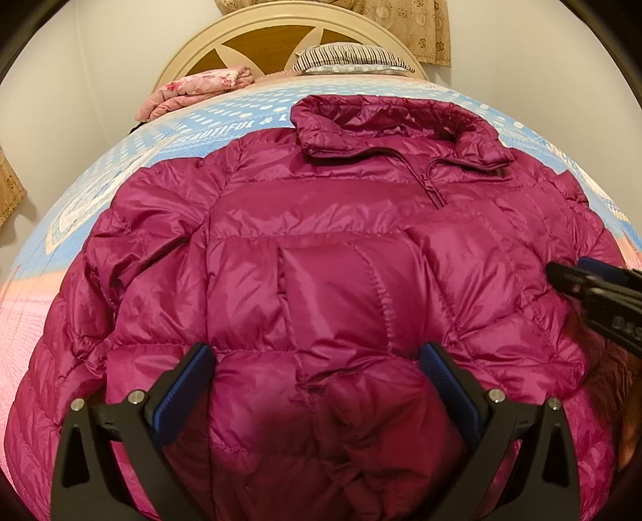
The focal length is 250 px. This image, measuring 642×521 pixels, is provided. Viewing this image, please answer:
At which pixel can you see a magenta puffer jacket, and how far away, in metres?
(321, 224), 0.133 metres

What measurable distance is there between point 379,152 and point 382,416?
0.19 m

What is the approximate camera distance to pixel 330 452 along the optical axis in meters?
0.07

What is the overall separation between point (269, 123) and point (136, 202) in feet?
1.00

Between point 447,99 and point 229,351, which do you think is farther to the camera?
point 447,99

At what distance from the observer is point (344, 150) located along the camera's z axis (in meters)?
0.18

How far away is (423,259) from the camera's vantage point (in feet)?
0.36

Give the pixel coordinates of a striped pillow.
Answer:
(353, 60)

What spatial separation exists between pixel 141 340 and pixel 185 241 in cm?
6.4

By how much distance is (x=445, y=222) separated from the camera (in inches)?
4.76

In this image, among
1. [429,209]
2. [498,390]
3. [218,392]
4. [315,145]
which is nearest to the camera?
[498,390]

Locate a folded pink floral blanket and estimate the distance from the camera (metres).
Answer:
(200, 88), 0.753 metres

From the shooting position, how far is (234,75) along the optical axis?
2.533 feet

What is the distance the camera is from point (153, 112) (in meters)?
0.78

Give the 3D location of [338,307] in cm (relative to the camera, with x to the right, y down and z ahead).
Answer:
(1.0, 1.3, 9.4)

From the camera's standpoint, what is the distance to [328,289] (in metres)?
0.10

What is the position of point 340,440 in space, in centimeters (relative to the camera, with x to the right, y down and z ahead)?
(1.0, 5.9, 7.2)

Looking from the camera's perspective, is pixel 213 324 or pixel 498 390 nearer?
pixel 498 390

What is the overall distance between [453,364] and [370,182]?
0.13 metres

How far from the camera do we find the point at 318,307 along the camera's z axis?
0.311 feet

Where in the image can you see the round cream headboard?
[192,52]
